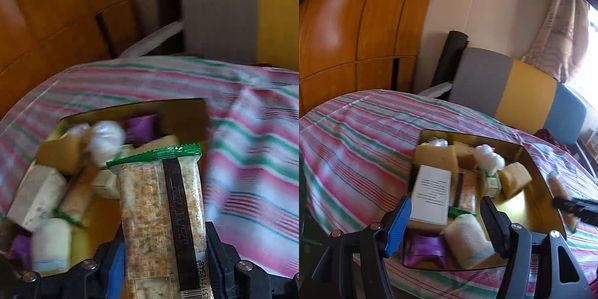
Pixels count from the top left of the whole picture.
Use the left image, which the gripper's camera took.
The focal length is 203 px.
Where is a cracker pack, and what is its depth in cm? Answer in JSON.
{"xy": [165, 232], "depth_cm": 10.4}
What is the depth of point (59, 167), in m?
0.28
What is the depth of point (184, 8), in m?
0.73
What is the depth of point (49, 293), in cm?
6.2
